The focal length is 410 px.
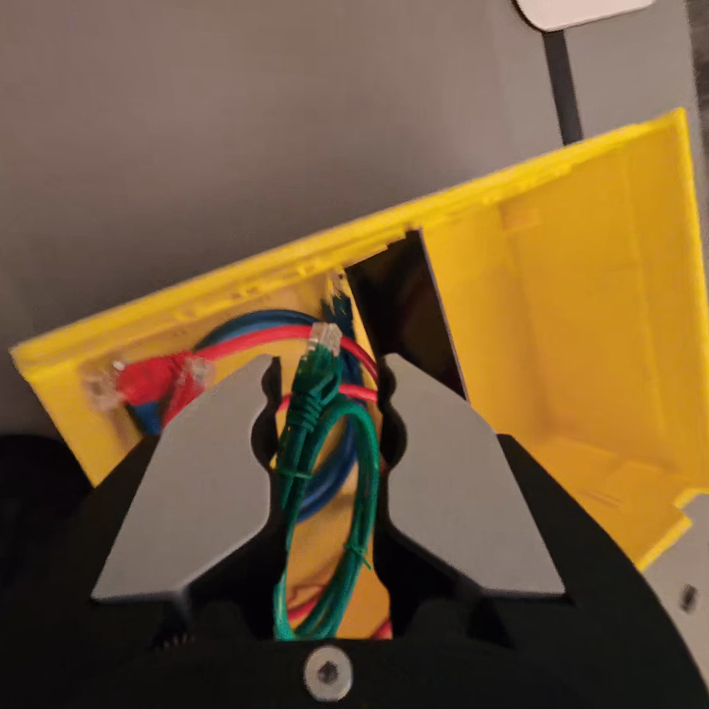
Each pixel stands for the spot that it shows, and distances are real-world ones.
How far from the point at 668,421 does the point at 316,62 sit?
292 mm

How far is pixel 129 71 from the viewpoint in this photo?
19.4cm

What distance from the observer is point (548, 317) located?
11.74 inches

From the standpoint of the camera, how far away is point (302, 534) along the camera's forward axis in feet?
0.783

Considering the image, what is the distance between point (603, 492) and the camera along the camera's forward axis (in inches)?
10.61

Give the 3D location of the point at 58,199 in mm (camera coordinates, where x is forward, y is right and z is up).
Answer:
(182, -132, 67)

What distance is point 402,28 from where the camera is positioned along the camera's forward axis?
259mm

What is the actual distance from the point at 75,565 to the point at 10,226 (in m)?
0.176

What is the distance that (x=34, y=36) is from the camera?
177mm

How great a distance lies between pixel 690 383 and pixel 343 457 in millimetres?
200

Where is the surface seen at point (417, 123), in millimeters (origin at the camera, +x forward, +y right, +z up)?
(268, 38, 139)

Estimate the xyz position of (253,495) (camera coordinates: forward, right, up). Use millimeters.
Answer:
(77, -20, -28)

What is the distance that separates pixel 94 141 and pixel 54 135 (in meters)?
0.015

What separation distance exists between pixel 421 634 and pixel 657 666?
3.1 cm

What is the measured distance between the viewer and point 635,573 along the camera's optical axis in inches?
2.57

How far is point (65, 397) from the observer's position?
14.3 centimetres

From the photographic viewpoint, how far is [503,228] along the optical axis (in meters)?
0.296

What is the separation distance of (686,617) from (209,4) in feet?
2.492
